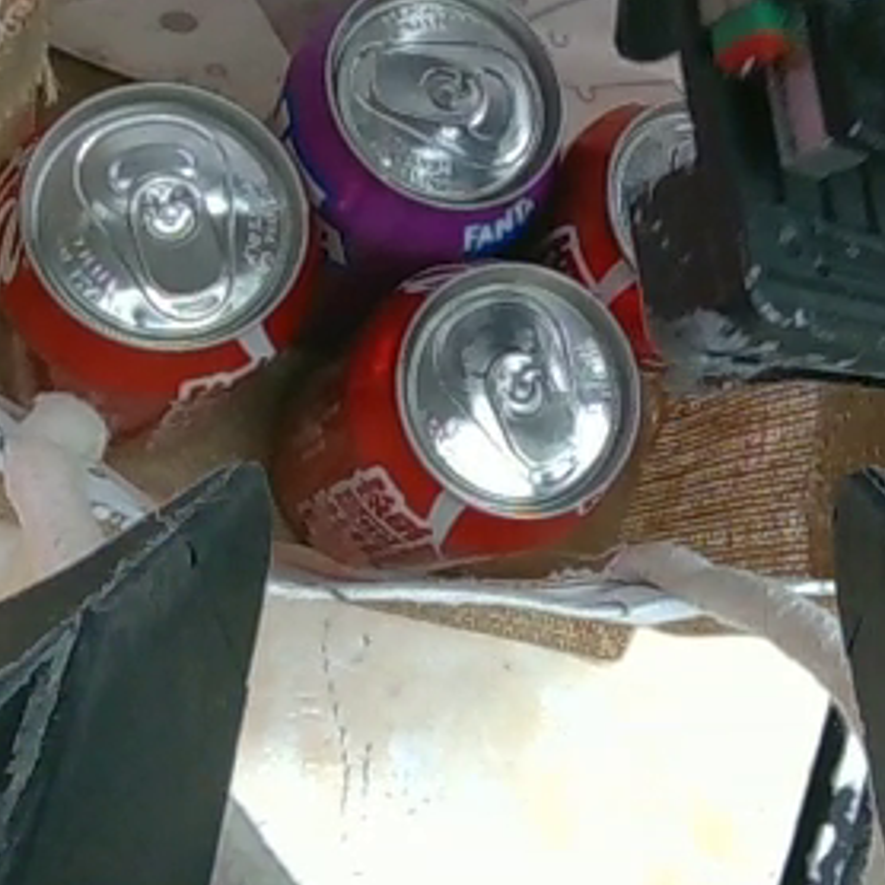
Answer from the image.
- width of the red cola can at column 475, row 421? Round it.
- 6 centimeters
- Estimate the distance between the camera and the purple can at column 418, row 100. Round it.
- 26 centimeters
